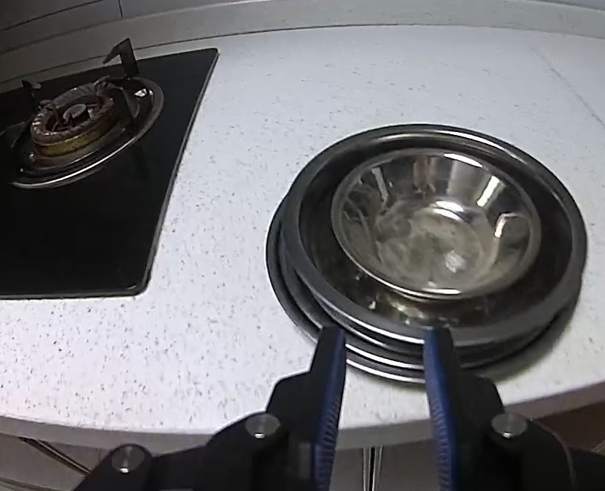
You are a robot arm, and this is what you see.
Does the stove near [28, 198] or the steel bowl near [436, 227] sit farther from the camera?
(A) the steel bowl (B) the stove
B
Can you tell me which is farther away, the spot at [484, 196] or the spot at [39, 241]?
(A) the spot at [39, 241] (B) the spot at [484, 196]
A
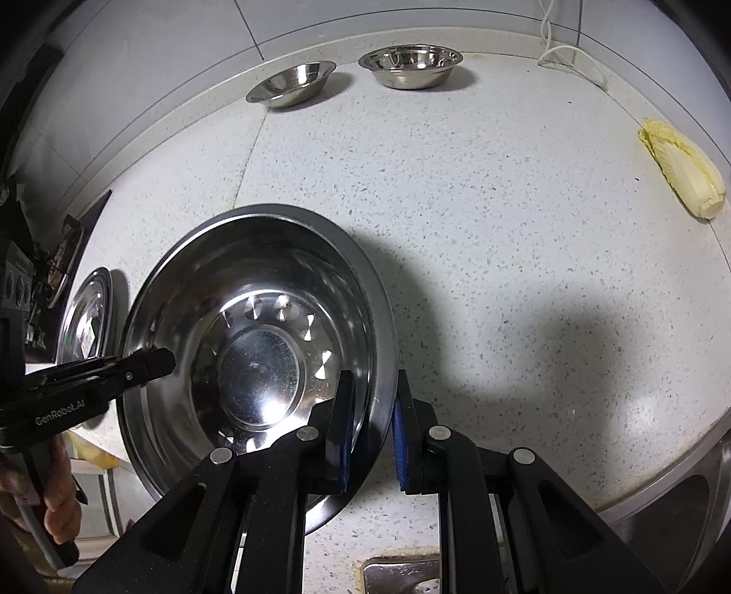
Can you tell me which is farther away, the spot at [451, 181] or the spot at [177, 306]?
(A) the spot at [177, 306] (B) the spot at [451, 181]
B
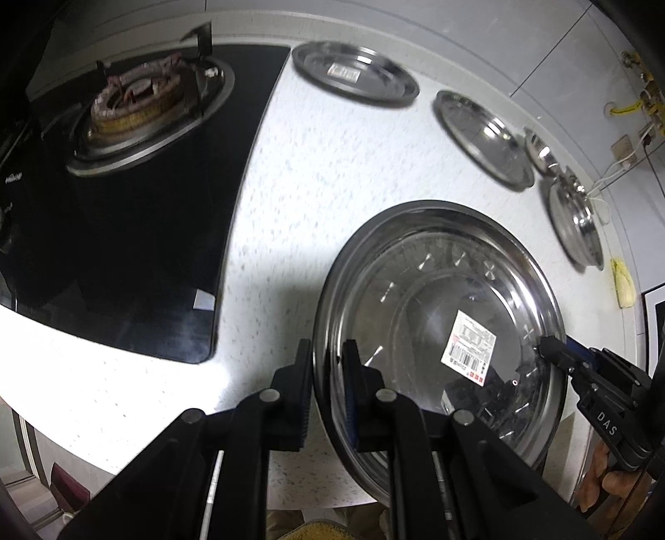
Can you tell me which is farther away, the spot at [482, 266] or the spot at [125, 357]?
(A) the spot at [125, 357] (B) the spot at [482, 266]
B
